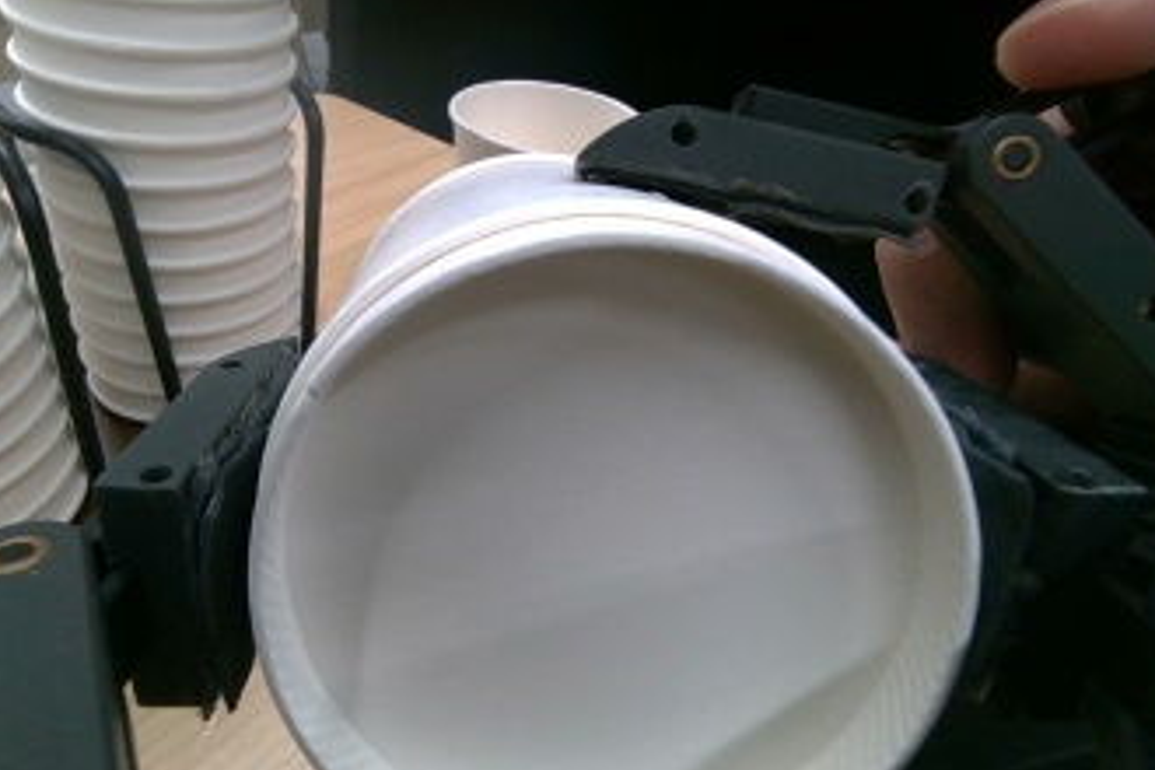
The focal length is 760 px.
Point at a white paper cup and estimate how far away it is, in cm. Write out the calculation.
Pixel: (610, 439)
Edges: (260, 481), (967, 481)
Apparent size = 967 − 260 = 707 px
Physical size ≈ 6.7 cm
Distance = focal length × physical size ÷ apparent size = 760 × 6.7 ÷ 707 = 7.2 cm
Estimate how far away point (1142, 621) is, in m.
0.07
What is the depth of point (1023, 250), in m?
0.09
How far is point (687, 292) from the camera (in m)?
0.07
